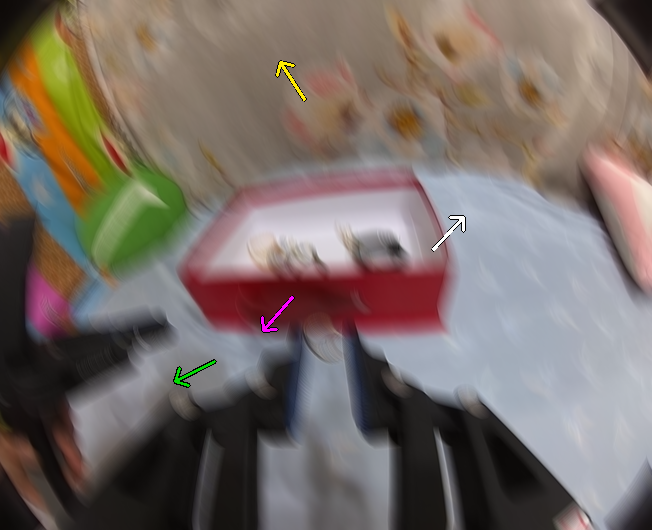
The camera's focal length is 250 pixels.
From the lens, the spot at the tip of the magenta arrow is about 31.8 cm away.
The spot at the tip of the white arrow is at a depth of 41.6 cm.
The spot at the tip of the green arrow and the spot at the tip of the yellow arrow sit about 57.2 cm from each other.
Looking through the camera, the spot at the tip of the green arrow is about 27.1 cm away.
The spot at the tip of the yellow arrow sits 35.6 cm from the camera.
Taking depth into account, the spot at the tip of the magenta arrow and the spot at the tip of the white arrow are 39.6 cm apart.
